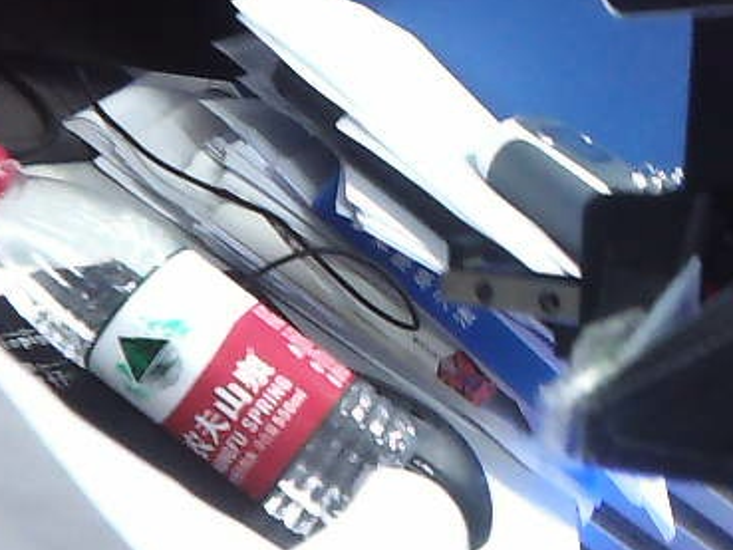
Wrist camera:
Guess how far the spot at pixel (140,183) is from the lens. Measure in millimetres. It's 527 millimetres away.
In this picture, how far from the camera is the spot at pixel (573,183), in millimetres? That's 517 millimetres.
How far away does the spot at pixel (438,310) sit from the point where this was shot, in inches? Its depth is about 20.6 inches.
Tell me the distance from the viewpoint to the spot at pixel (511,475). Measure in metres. The spot at pixel (511,475) sits about 0.529 metres away.
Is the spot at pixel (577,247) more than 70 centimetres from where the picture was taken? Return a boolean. False
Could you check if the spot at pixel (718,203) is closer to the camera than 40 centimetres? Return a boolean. True
